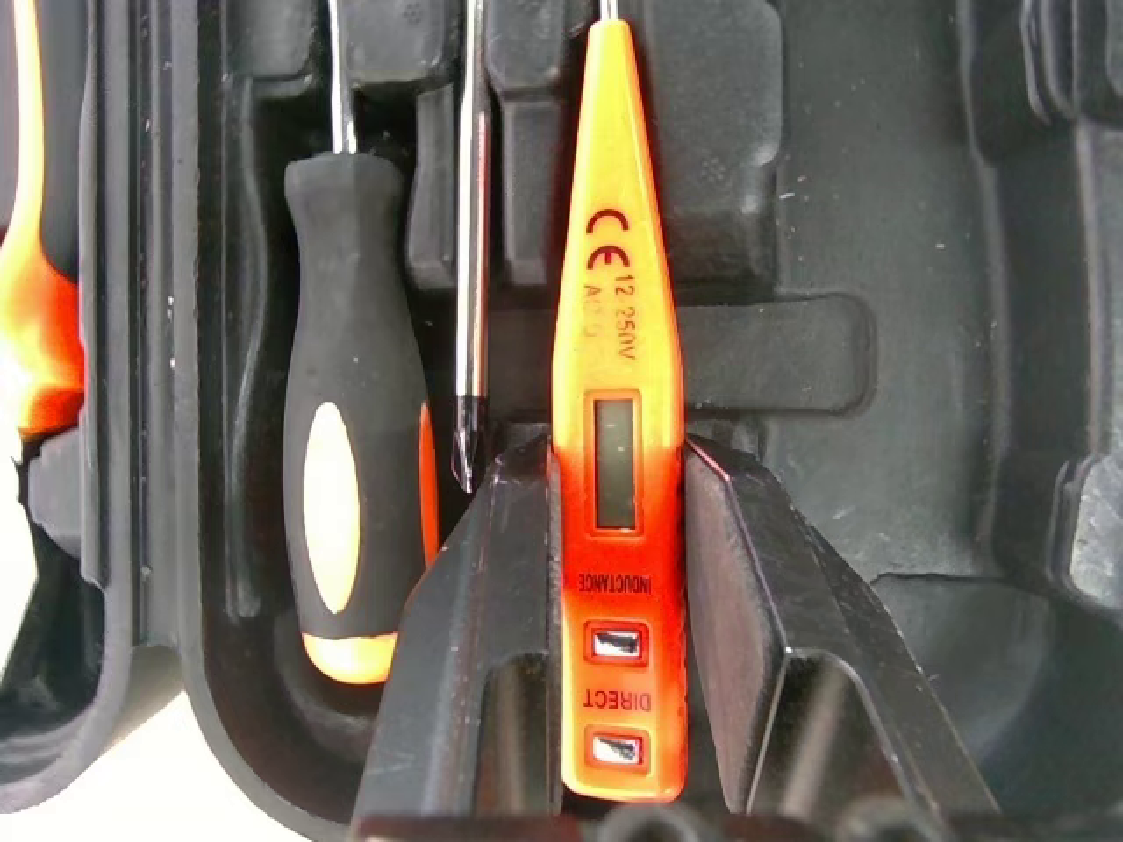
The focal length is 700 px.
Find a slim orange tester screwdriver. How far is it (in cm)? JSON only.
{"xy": [618, 360], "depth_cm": 9.8}
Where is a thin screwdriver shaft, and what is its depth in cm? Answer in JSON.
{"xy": [474, 179], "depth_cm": 10.4}
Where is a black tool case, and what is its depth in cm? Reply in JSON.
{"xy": [890, 174], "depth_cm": 10.5}
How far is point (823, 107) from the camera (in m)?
0.107
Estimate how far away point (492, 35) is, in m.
0.102
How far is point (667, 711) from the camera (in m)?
0.095
